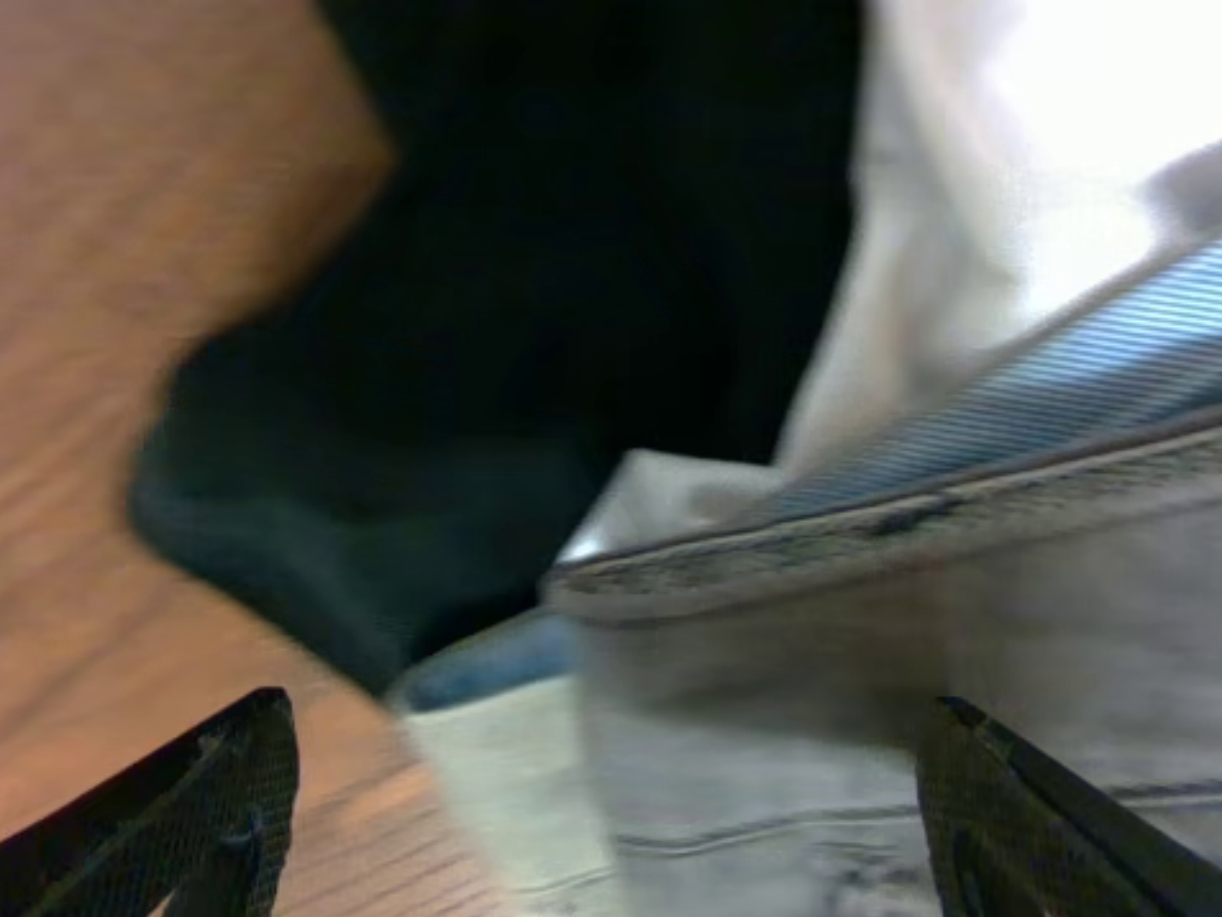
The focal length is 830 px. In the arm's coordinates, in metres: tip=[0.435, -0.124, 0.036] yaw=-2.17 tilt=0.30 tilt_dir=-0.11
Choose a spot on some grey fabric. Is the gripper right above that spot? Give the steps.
Grey fabric: at (1156, 587)
Where the gripper would land: (618, 728)
Gap right in the image ≈ 0.057 m
Gap up in the image ≈ 0.023 m
Image right, in the arm's axes = (cos(yaw), sin(yaw)) = (cos(-2.17), sin(-2.17)) = (-0.564, -0.826)
Image up, in the arm's axes = (-sin(yaw), cos(yaw)) = (0.826, -0.564)
Move = gap right × image right + gap up × image up = 0.057 × (-0.564, -0.826) + 0.023 × (0.826, -0.564) = (-0.013, -0.060) m
Goal = tip + move = (0.435, -0.124) + (-0.013, -0.060) = (0.422, -0.184) m
Length of the move = √((-0.013)² + (-0.060)²) = 0.061 m
Lined up (within 0.02 m)? 0.061 ≥ 0.02, so no
